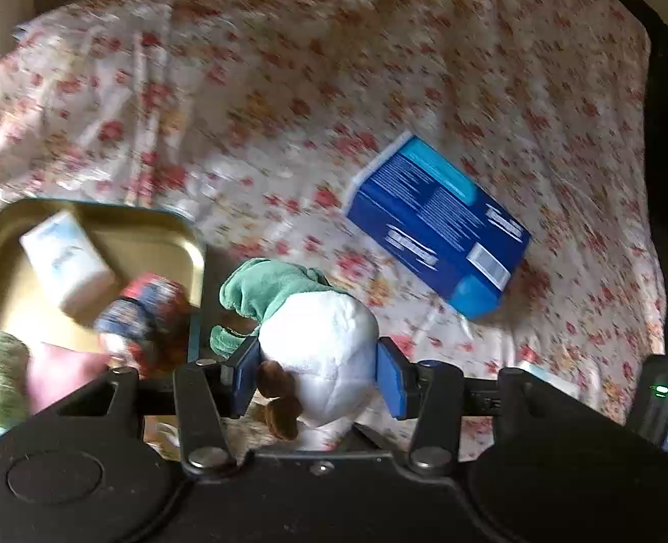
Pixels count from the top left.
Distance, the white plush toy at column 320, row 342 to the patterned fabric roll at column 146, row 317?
~5.4 inches
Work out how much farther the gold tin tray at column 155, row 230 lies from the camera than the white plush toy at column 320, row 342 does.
6.0 inches more distance.
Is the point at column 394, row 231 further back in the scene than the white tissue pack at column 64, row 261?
yep
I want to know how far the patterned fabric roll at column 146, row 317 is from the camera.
Its depth is about 8.3 inches.
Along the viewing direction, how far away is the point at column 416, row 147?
About 13.0 inches from the camera.
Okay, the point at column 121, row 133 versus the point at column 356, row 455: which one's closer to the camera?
The point at column 356, row 455, I think.
